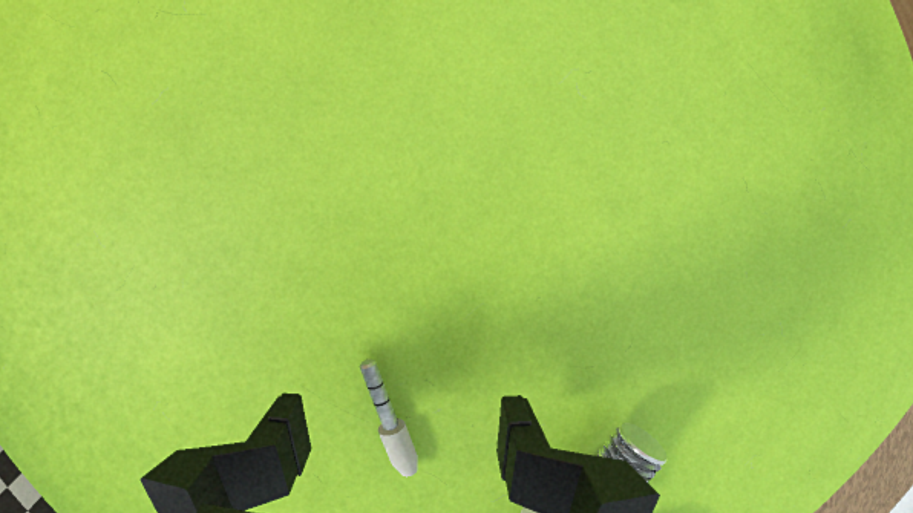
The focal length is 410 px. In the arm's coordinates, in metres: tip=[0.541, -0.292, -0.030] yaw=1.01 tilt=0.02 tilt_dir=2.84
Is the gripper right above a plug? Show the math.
Plug: at (391, 424)
Spot straight below the gripper: (406, 386)
Offset right in the image ~ -0.005 m
Offset up in the image ~ -0.013 m
Image right, in the arm's axes = (cos(yaw), sin(yaw)) = (cos(1.01), sin(1.01)) = (0.532, 0.847)
Image up, in the arm's axes = (-sin(yaw), cos(yaw)) = (-0.847, 0.532)
Move = offset right * image right + offset up * image up = -0.005 * (0.532, 0.847) + (-0.013) * (-0.847, 0.532) = (0.008, -0.011) m
New position = tip + move = (0.541, -0.292) + (0.008, -0.011) = (0.549, -0.303) m
Distance to move = sqrt(0.008**2 + (-0.011)**2) = 0.014 m
Lined up (within 0.02 m)? 0.014 < 0.02, so yes
